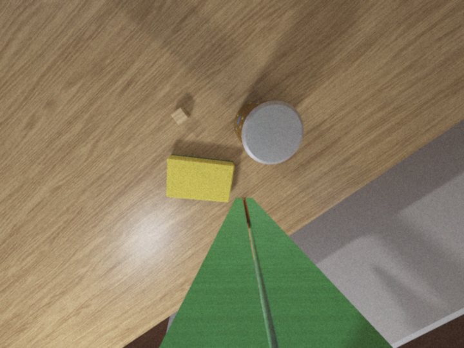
To get the tool pointing straight at the cube at (180, 115), which way do I go and by how much? Roughly is fine. Answer: Depth aside, aligning with the cube at (180, 115) needs a move of 0.09 m left and 0.08 m up.
teleop check: sideways distance from claw to the sponge at (199, 178)? Roughly is fine. Answer: The left/right gap between the gripper fingers and the sponge at (199, 178) measures 0.06 m left.
how far is the cube at (180, 115) in front of gripper along the direction its pointing
Roughly is fine. Answer: Along where the gripper points, the separation between its tips and the cube at (180, 115) is 0.15 m.
Estimate the left/right move needed to align the gripper with the can. Roughly is fine. Answer: The lateral move that lines the hand up with the can is 0.03 m right.
